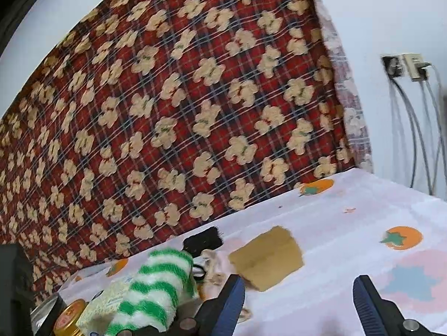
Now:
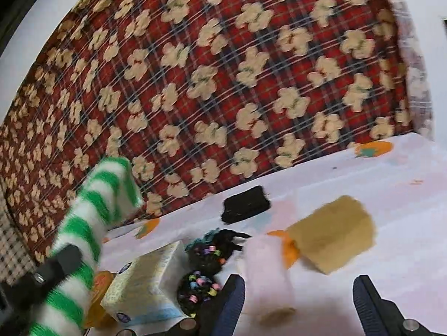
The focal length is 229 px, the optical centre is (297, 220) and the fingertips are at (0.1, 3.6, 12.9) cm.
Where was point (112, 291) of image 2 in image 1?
[87, 314]
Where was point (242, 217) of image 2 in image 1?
[198, 253]
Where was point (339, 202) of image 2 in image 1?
[271, 232]
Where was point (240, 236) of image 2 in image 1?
[196, 267]
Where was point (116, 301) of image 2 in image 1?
[90, 321]
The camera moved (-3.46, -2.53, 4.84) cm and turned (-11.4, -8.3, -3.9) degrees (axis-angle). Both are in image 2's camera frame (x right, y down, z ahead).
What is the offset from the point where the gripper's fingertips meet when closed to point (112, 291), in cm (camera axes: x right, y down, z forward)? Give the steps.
Same point in image 1: (87, 314)
Lens distortion: too large to triangulate
Depth ≈ 21.6 cm
Right of the camera ≈ -24.4 cm
Down from the camera ≈ 9.3 cm
Offset = (right, down, depth) - fingertips = (-24.4, 9.3, 21.6) - (0.1, 3.6, 12.9) = (-24.5, 5.7, 8.7) cm
Would closing now pinch that exact spot? no
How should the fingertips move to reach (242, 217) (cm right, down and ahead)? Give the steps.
Same point in image 1: (198, 253)
Lens distortion: too large to triangulate
Depth ≈ 37.8 cm
Right of the camera ≈ -9.3 cm
Down from the camera ≈ -0.5 cm
Offset = (right, down, depth) - fingertips = (-9.3, -0.5, 37.8) - (0.1, 3.6, 12.9) = (-9.4, -4.1, 24.9) cm
Would closing now pinch that exact spot? no
